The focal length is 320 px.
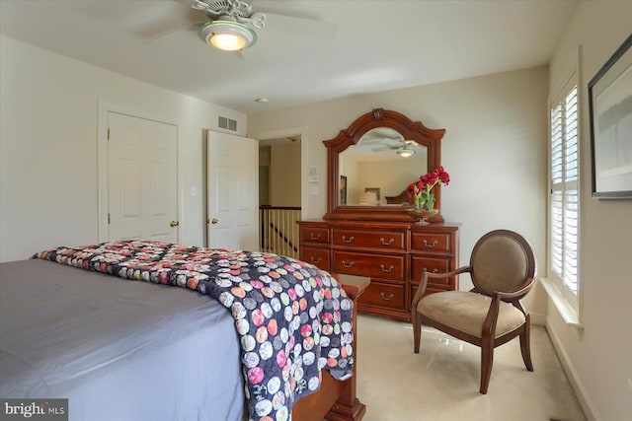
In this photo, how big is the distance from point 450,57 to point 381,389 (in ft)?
8.86

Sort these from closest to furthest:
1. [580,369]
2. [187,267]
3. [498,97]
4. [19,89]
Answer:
[187,267], [580,369], [19,89], [498,97]

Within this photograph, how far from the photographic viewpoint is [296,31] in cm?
193

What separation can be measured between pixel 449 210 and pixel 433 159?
570mm

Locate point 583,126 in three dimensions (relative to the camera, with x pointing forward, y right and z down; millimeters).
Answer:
(1896, 1596, -502)

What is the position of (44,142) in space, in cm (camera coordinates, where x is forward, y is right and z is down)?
(265, -227, -57)

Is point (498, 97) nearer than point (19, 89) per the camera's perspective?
No

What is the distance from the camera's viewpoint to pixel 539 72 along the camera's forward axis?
2.95 metres

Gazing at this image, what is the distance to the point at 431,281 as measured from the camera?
2979 millimetres

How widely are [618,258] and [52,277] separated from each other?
2475 millimetres

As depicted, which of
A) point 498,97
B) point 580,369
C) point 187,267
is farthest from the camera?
point 498,97

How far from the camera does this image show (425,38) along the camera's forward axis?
2447 millimetres

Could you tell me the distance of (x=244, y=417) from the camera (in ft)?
3.34

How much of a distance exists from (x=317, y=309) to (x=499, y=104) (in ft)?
9.54

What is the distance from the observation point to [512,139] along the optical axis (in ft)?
10.1

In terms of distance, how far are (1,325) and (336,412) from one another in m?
1.46

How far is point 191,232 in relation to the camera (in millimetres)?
3877

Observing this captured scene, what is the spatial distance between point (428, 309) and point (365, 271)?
3.24 ft

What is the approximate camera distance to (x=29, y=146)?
2566 mm

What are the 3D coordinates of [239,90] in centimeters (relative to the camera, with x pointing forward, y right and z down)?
(360, -87, -137)

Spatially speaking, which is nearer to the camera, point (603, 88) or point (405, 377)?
point (603, 88)

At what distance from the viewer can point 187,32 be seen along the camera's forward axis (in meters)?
2.32

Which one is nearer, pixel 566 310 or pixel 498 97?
pixel 566 310
